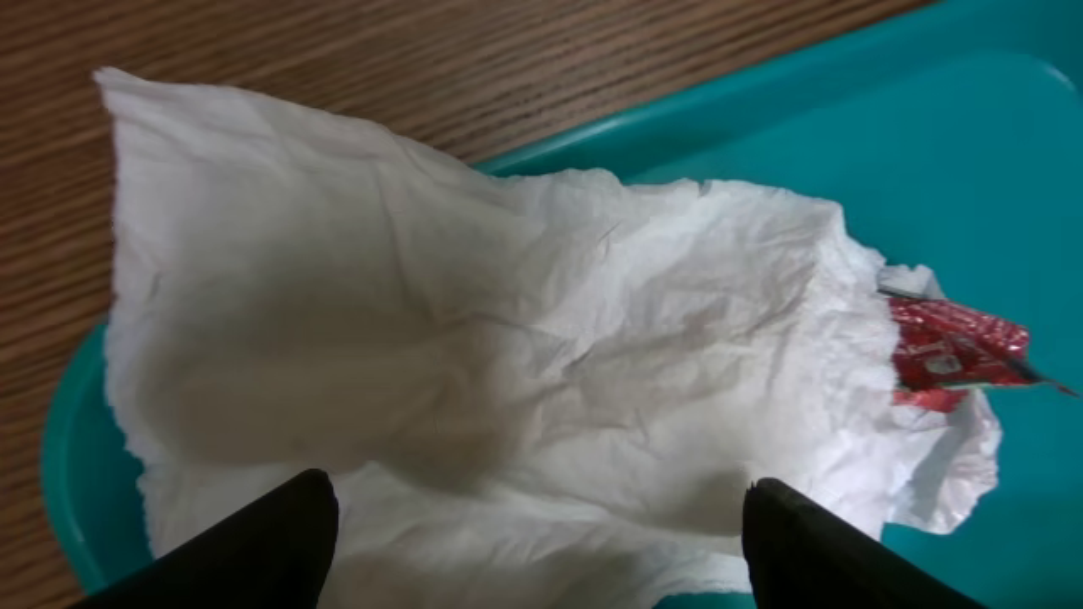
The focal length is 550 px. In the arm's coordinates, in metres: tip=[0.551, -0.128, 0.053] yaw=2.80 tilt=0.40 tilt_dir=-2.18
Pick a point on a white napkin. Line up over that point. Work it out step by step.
White napkin: pixel (559, 349)
Going straight down, the gripper lands at: (528, 461)
Offset right in the picture ≈ 0.006 m
Offset up in the picture ≈ 0.023 m
Picture right, in the arm's axes = (cos(yaw), sin(yaw)) = (cos(2.80), sin(2.80)) = (-0.942, 0.335)
Picture up, in the arm's axes = (-sin(yaw), cos(yaw)) = (-0.335, -0.942)
Move = offset right · picture right + offset up · picture up = 0.006 · (-0.942, 0.335) + 0.023 · (-0.335, -0.942) = (-0.013, -0.020) m
New position = tip + move = (0.551, -0.128) + (-0.013, -0.020) = (0.538, -0.148) m
Length of the move = √((-0.013)² + (-0.020)²) = 0.024 m
Lined up to begin with (within 0.02 m)? 0.024 ≥ 0.02, so no
